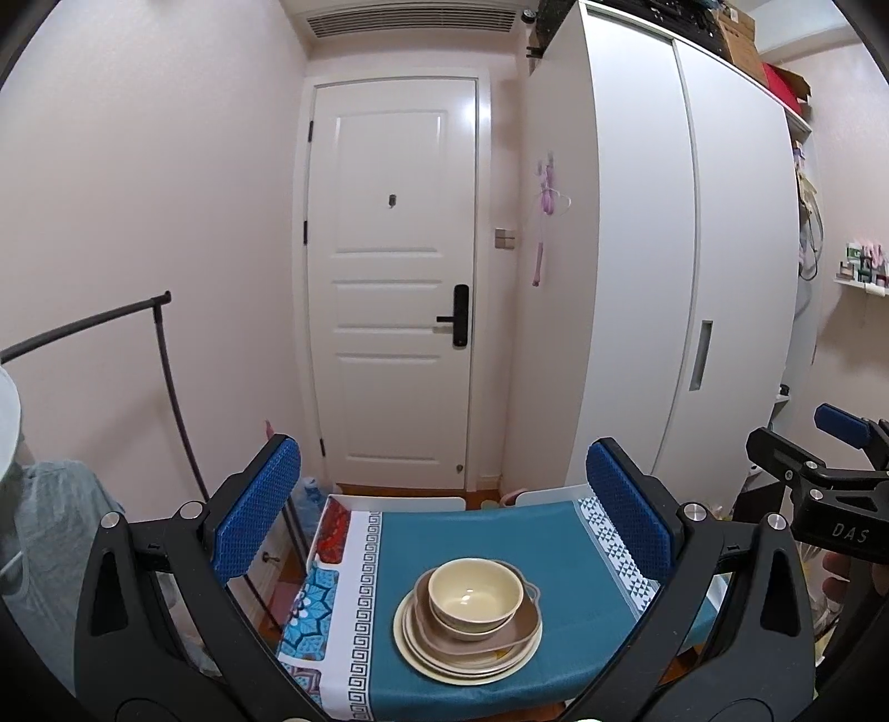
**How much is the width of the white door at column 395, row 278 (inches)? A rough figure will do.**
27 in or so.

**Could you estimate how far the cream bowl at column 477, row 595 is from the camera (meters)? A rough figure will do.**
Its depth is about 0.37 m.

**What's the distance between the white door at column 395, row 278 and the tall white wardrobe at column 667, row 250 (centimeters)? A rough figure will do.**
Roughly 102 cm.

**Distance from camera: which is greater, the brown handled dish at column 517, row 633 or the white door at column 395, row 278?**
The white door lies farther out.

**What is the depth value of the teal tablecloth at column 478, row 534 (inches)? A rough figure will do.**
About 21 in from the camera.

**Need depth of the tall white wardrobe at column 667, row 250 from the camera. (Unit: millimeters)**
Around 659 mm.

